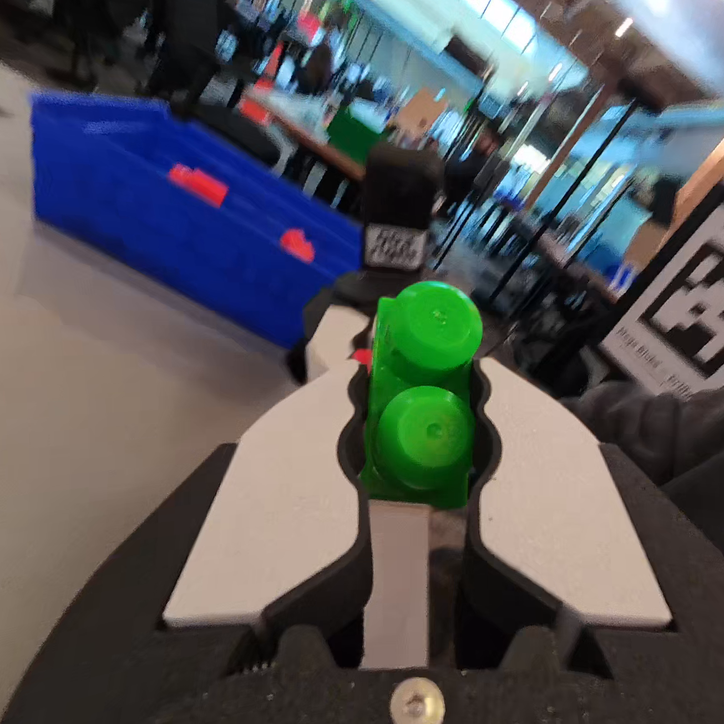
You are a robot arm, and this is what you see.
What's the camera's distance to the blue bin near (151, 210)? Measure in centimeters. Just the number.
44.0

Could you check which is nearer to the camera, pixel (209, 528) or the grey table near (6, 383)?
pixel (209, 528)

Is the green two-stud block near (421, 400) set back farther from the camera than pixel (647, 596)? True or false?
True.

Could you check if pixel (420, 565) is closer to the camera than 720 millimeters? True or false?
True.

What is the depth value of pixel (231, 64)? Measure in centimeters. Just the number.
219.6

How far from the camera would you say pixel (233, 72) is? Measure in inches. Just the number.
85.8

